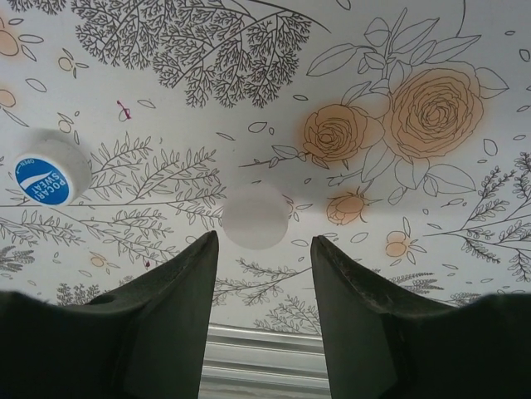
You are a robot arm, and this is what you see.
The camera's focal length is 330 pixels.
Q1. Are my fingertips within 4 cm of the white cap at (52,172)? Answer yes or no.
A1. No.

